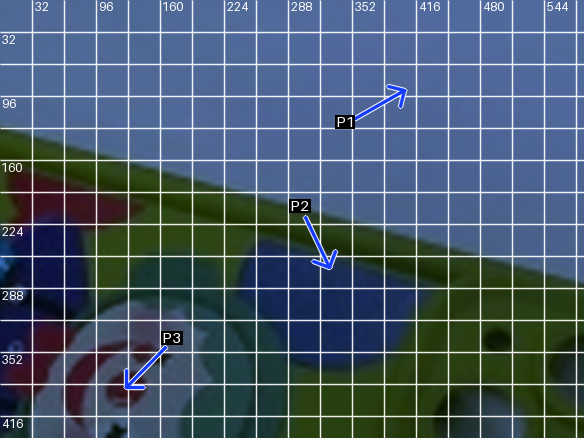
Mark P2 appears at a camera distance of 154 mm.
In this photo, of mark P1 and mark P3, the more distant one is mark P1.
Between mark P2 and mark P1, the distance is 51 mm.
